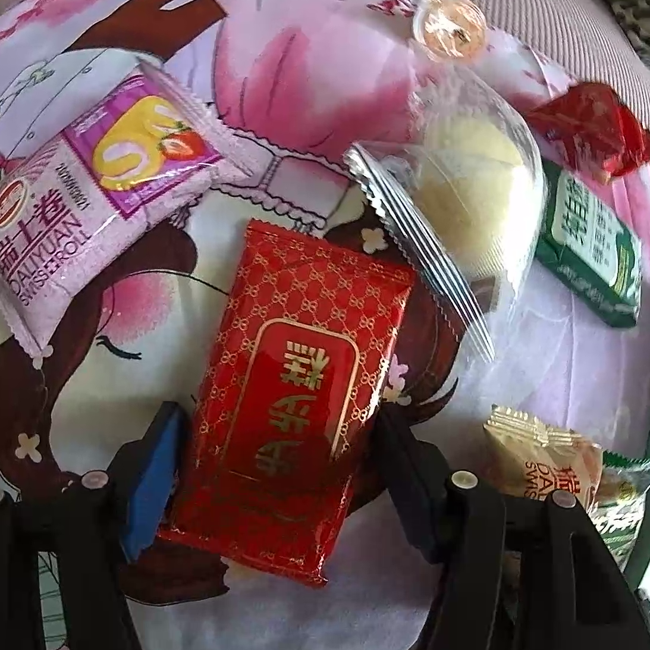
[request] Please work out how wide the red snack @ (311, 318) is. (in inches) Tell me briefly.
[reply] In reality, the red snack @ (311, 318) is 2 inches wide.
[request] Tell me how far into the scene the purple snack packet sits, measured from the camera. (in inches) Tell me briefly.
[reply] Measured from the camera, the purple snack packet is 4 inches away.
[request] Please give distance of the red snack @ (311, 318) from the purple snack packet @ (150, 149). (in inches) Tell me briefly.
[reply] The distance of the red snack @ (311, 318) from the purple snack packet @ (150, 149) is about 3 inches.
